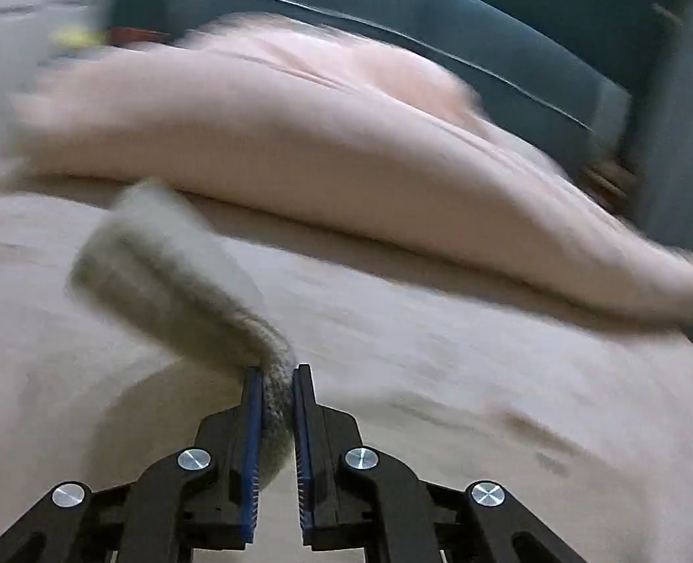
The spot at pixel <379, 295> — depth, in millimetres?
It's roughly 534 millimetres from the lens.
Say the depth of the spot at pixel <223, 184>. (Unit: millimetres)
About 533 millimetres.
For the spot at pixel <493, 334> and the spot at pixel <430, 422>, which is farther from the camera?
The spot at pixel <493, 334>, it's more distant.
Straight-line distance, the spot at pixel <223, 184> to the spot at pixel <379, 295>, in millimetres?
My estimate is 260 millimetres.
